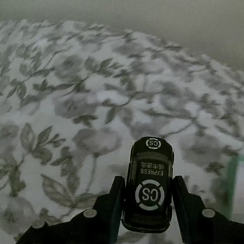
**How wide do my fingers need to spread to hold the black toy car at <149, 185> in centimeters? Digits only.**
3.1

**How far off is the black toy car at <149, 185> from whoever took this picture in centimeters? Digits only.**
10.5

